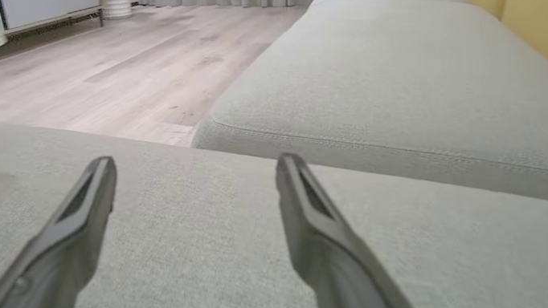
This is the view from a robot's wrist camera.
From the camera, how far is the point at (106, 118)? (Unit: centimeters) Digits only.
136.9
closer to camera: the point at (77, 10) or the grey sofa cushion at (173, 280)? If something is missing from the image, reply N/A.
grey sofa cushion at (173, 280)
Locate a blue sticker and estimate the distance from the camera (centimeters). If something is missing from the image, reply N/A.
N/A
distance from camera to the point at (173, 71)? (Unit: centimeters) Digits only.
187.4
